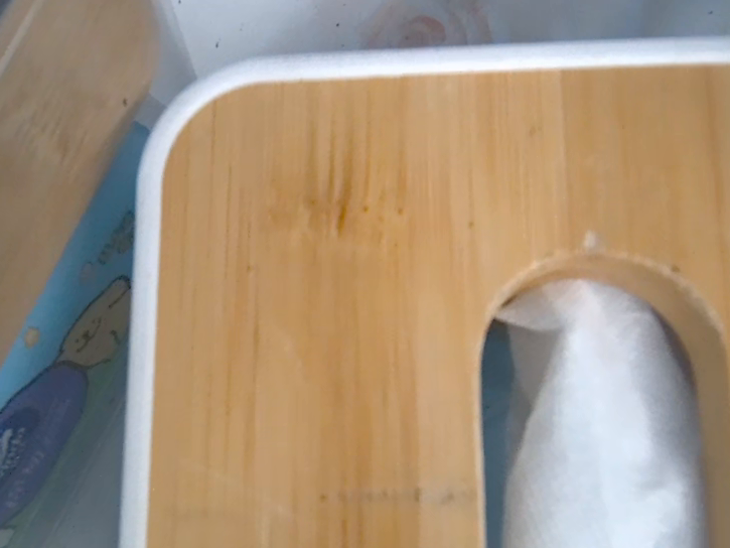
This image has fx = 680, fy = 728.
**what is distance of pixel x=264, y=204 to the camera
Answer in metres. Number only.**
0.09

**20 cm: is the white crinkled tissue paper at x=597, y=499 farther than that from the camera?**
no

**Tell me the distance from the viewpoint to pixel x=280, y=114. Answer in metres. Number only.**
0.10

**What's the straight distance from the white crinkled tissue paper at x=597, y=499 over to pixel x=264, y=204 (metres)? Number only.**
0.06

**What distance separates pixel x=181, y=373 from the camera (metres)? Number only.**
0.08

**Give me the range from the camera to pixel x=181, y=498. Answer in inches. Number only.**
3

